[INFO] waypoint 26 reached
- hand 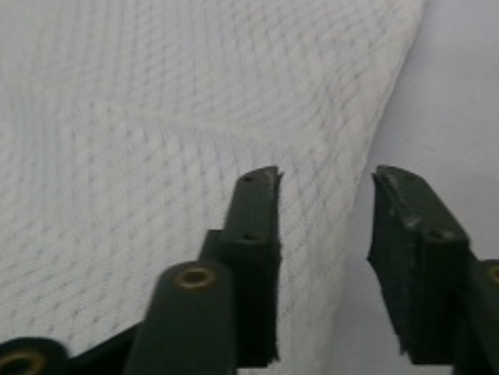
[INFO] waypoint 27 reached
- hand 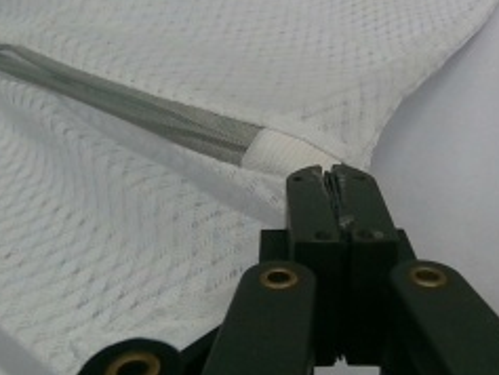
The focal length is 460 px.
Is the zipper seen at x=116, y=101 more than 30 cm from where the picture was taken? no
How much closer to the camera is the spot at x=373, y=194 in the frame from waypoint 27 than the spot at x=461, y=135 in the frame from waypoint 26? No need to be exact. 5 cm
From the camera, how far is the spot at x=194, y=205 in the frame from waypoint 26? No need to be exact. around 15 cm
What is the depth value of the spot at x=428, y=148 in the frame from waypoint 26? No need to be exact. around 14 cm
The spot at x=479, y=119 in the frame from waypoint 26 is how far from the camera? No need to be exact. around 14 cm
